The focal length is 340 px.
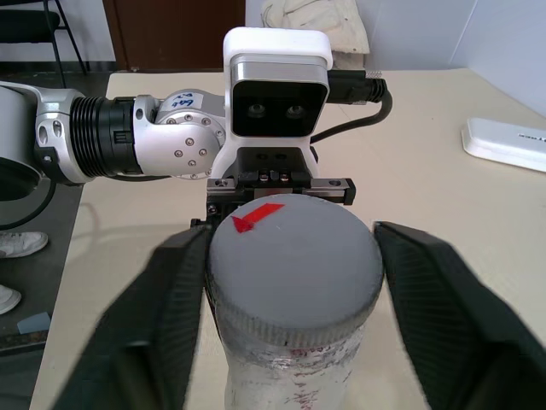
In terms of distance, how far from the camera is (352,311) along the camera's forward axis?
0.077 meters

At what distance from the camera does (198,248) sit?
0.297 feet

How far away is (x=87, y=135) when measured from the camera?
217 millimetres

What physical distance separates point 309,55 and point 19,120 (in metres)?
0.190

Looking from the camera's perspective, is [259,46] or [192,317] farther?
[259,46]

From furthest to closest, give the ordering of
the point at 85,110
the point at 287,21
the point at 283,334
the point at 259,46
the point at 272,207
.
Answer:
1. the point at 287,21
2. the point at 85,110
3. the point at 259,46
4. the point at 272,207
5. the point at 283,334

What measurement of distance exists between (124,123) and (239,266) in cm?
17.2

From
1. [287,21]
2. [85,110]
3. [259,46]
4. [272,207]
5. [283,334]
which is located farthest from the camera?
[287,21]

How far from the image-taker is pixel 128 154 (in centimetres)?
22.3

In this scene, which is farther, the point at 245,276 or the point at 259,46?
the point at 259,46

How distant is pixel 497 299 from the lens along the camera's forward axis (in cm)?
6.5

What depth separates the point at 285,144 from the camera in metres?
0.178

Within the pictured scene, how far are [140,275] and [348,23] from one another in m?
1.257

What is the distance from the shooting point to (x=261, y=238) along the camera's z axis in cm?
9.2

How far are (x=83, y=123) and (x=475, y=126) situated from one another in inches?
21.27

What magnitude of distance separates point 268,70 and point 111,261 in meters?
0.255

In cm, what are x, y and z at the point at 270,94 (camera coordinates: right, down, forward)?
(0.1, -4.4, 14.1)

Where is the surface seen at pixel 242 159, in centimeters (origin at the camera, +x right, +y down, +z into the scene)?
(-1.3, -2.1, 17.1)

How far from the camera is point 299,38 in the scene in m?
0.138

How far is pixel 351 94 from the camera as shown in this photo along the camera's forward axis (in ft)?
0.530

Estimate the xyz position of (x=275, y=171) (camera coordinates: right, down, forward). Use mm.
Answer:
(3, -14, 163)

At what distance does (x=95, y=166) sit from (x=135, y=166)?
0.026 m

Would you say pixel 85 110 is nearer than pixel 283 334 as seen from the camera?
No
